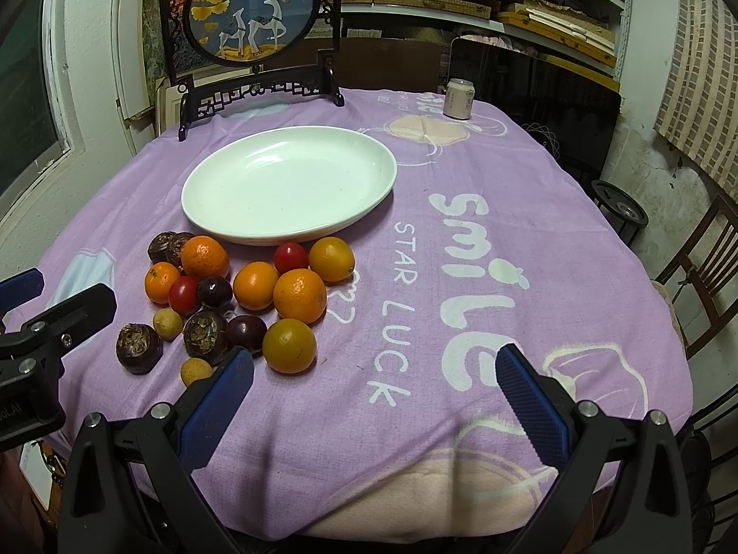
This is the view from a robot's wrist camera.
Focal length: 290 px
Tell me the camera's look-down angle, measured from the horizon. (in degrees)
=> 47
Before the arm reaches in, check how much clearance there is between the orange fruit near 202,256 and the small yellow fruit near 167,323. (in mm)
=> 34
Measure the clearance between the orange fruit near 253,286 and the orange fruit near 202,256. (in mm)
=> 19
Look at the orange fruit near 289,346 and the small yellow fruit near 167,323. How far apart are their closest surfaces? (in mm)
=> 82
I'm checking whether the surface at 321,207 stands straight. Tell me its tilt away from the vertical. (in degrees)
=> 87
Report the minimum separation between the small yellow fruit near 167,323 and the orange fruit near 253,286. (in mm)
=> 50
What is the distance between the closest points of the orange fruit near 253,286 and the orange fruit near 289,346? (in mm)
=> 35
